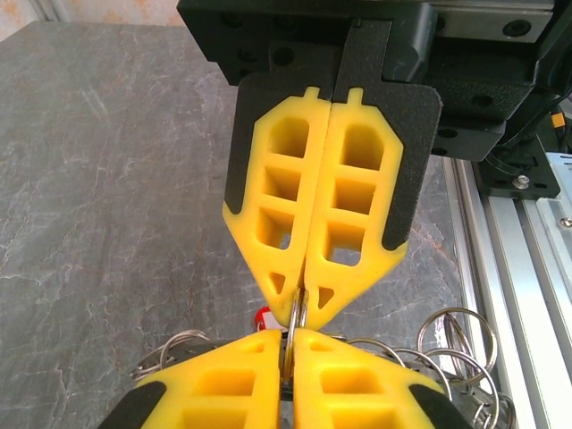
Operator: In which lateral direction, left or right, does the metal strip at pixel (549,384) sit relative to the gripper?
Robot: right
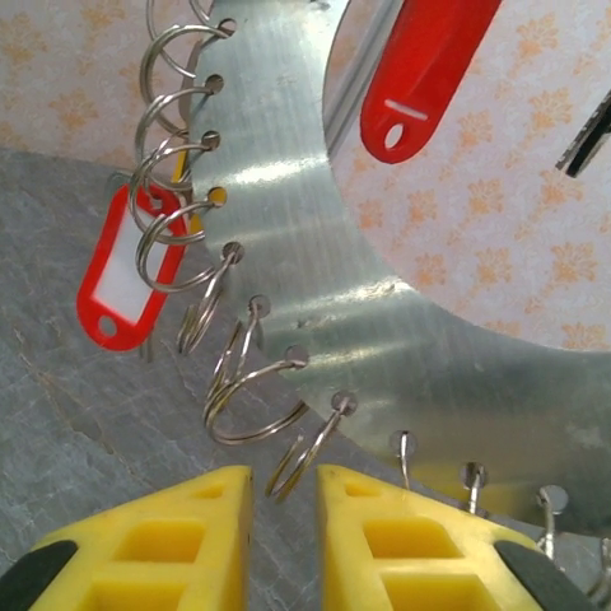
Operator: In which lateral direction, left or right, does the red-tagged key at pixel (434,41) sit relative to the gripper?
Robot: right
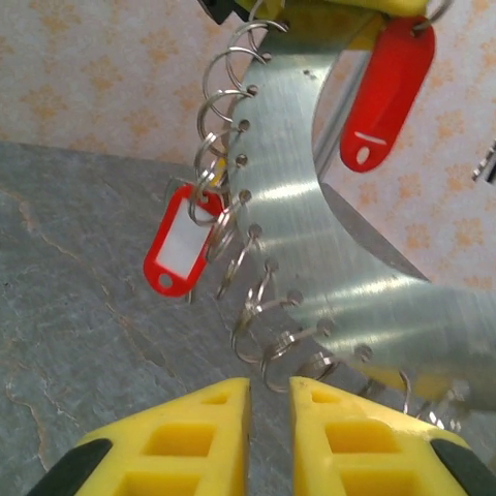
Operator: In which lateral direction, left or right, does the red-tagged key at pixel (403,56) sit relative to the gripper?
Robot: right
